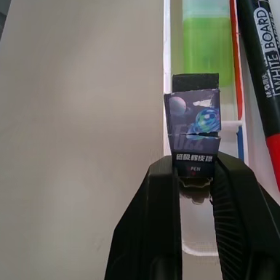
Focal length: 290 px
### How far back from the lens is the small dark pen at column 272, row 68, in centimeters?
13.9 centimeters

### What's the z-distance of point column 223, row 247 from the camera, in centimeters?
7.8 centimeters

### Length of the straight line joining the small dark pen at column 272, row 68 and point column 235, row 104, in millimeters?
25 millimeters

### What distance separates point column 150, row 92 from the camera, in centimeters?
16.4 centimeters

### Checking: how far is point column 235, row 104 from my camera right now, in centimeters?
14.7 centimeters

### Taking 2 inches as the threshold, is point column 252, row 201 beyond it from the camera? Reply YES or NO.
YES

